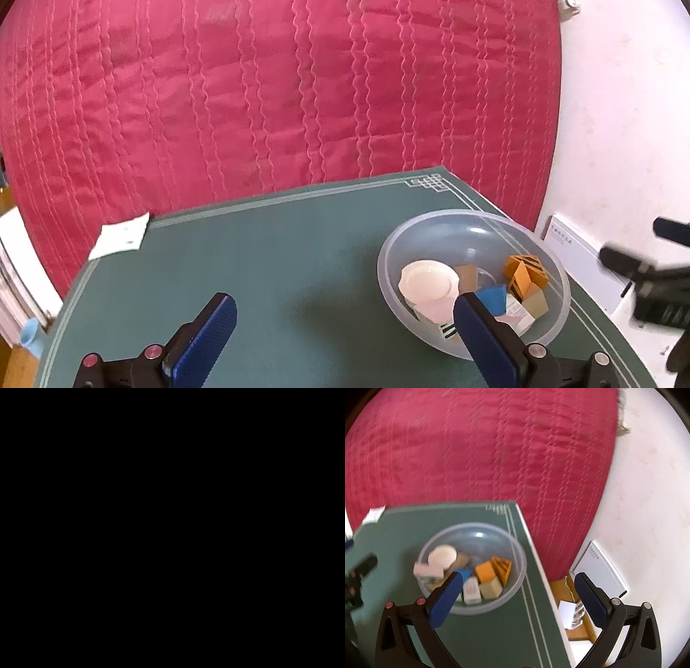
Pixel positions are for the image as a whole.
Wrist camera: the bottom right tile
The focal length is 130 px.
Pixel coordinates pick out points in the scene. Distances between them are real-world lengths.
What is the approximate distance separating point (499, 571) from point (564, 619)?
33.84 inches

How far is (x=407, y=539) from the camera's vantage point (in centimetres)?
29.2

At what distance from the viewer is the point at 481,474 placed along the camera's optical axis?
462mm

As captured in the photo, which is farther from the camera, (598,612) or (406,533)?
(406,533)

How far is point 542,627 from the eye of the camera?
182mm

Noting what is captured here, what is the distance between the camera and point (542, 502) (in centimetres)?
57.7

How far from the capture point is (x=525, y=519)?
2.008 feet

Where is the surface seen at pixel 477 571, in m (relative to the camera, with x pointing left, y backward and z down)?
(0.069, -0.216, 0.065)

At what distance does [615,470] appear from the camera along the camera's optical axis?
505mm

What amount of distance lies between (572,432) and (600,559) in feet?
2.280

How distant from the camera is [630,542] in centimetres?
47.9

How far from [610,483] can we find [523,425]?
530 millimetres

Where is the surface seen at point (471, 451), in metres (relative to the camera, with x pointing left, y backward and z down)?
(0.168, -0.396, -0.302)

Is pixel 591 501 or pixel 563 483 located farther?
pixel 591 501

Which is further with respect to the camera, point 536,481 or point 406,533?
point 536,481

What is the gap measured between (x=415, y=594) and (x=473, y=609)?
14.2cm

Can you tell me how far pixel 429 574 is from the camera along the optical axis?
0.185m

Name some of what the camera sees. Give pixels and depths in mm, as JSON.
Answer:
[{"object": "plain orange block", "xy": [486, 572], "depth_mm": 223}, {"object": "tan wooden cube", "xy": [491, 588], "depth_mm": 208}, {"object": "small white printed box", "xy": [472, 590], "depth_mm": 202}]
